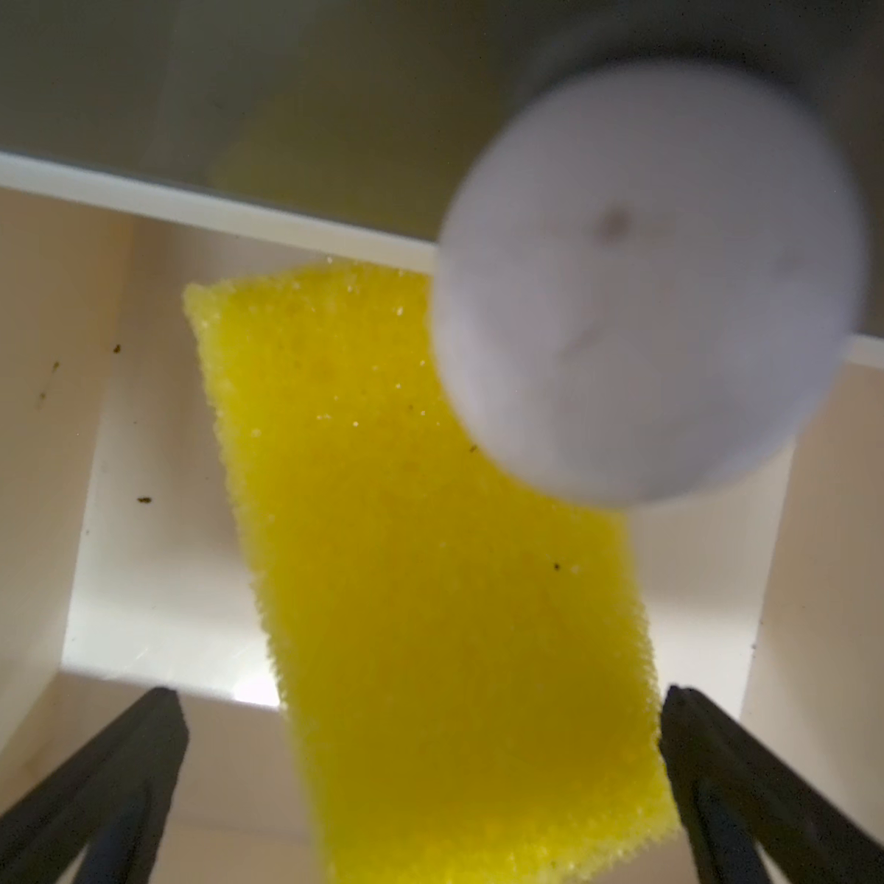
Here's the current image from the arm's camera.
Prompt: In the gripper's frame of reference, is the yellow sponge up or down from the jaws' axis, and how much in m?
Response: Up by 0.021 metres

Prompt: Report the distance the yellow sponge lies ahead of the fingertips along the gripper's heading. Answer in m.
Response: Approximately 0.006 metres

Prompt: What lateral offset do the fingertips have to make up to be aligned with the yellow sponge in m?
Response: Right by 0.004 metres

